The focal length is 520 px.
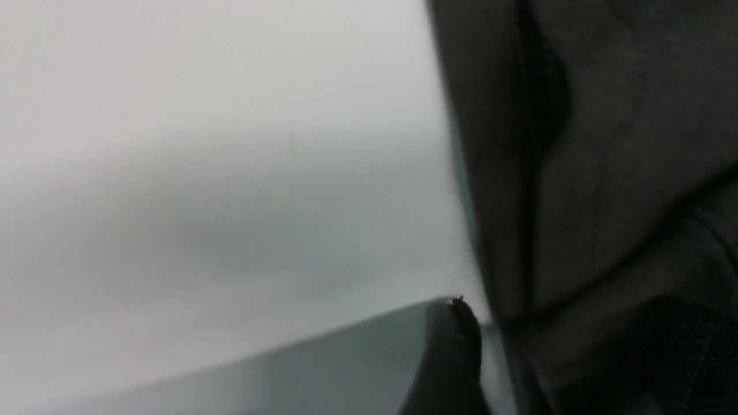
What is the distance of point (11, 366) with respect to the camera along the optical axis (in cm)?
11.4

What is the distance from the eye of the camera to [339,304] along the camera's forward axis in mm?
120

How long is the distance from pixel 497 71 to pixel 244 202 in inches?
2.37

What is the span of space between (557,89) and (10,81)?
0.356 feet

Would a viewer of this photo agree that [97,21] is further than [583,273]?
No

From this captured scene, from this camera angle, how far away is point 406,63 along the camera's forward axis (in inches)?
4.23

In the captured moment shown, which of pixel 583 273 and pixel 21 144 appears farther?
pixel 583 273

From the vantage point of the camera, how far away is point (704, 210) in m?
0.120

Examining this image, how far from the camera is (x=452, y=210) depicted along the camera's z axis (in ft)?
0.385

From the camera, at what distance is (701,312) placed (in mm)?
110

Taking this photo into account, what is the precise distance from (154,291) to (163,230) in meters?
0.014

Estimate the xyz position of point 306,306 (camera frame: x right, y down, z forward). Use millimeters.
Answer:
(-15, 21, 119)

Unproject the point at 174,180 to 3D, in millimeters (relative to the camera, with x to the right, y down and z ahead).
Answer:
(-41, -7, 108)

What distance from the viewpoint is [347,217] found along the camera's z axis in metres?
0.115

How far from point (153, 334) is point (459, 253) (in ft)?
0.233

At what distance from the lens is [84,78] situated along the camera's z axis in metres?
0.100

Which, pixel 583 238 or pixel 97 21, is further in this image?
pixel 583 238

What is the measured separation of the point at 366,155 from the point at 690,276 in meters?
0.081

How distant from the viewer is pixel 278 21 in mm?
102

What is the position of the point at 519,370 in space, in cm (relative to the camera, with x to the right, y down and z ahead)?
(3.7, 3.9, 13.0)

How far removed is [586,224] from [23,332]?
0.126 metres
